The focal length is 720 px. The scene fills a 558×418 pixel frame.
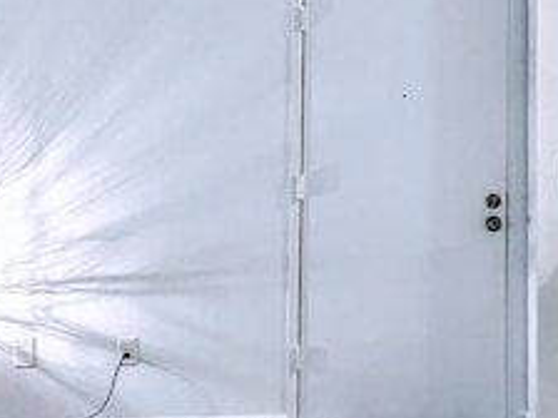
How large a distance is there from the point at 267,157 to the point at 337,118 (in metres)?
0.33

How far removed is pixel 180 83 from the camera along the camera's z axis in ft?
10.2

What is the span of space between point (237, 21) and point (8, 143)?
3.36ft

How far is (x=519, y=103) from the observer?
2939 millimetres

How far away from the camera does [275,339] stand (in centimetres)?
307

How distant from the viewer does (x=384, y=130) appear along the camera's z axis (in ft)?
9.91

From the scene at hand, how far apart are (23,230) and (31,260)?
0.40 ft

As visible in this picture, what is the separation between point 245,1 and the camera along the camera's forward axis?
122 inches

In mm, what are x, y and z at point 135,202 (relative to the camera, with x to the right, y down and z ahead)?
(-540, -29, 3132)

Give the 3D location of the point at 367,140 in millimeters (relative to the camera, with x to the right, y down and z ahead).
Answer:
(388, -290, 3032)

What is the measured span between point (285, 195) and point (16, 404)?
1328mm

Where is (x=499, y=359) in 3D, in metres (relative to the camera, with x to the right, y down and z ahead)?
(0.94, 0.64, 2.96)

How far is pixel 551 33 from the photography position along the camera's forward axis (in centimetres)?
277

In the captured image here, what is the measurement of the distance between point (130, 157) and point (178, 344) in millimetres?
782

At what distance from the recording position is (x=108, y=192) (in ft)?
10.3

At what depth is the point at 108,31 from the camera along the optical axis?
3.14 metres

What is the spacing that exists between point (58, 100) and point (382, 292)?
1516mm

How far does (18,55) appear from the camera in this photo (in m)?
3.18
